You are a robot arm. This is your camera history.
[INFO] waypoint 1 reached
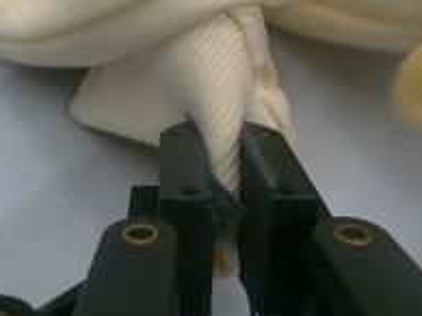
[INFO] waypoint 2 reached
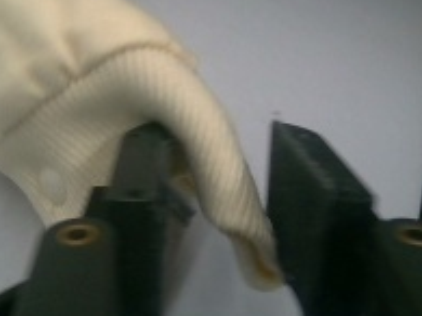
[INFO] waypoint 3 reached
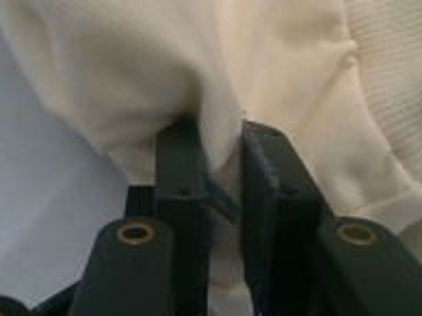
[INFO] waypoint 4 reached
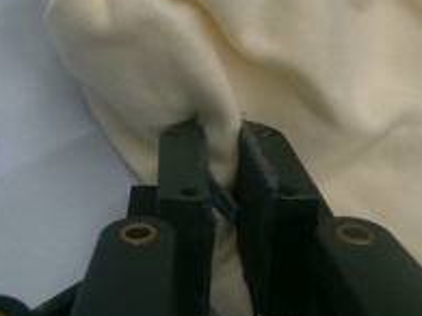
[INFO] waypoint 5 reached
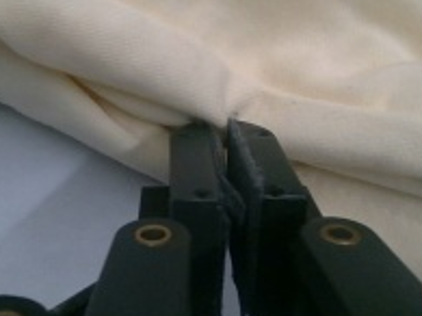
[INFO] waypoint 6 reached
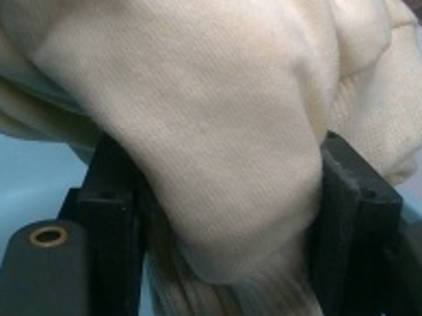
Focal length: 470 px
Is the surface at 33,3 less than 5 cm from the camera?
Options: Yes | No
No
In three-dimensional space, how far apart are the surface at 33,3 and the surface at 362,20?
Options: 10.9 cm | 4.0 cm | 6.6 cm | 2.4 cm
6.6 cm
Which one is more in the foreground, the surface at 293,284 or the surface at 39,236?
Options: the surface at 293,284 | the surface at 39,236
the surface at 39,236
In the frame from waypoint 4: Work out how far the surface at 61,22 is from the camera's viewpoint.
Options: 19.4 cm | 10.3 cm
10.3 cm
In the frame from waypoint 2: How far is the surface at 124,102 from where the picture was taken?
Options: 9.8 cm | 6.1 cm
9.8 cm
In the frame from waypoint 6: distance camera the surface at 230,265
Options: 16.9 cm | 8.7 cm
8.7 cm
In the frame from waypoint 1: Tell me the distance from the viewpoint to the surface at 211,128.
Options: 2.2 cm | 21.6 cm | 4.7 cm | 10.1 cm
10.1 cm
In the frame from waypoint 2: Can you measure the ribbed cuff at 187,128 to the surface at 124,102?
1.5 cm
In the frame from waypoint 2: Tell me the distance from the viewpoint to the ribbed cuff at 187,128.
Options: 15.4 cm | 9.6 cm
9.6 cm
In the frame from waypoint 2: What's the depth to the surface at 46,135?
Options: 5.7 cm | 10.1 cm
10.1 cm
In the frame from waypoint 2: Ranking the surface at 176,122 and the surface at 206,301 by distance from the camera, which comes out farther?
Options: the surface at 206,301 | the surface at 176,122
the surface at 206,301
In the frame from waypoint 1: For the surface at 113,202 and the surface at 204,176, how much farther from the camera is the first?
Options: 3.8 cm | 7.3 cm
3.8 cm
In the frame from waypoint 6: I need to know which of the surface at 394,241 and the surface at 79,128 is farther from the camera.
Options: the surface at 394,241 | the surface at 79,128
the surface at 79,128
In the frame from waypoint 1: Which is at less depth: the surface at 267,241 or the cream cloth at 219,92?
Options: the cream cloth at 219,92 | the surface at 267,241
the surface at 267,241
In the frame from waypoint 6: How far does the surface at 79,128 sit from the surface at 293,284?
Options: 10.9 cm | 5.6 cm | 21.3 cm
5.6 cm
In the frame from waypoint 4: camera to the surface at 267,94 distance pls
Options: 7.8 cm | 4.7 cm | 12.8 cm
12.8 cm
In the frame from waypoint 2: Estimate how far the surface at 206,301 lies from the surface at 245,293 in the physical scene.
1.2 cm
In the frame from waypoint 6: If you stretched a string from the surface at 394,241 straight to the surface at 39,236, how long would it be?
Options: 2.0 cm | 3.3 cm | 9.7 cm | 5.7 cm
5.7 cm
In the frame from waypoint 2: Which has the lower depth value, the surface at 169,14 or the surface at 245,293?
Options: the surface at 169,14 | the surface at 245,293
the surface at 245,293
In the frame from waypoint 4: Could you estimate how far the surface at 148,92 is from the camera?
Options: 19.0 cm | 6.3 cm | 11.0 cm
11.0 cm
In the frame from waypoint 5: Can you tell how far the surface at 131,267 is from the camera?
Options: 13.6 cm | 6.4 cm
6.4 cm
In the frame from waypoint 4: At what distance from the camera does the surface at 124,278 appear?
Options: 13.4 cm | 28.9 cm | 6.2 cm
6.2 cm
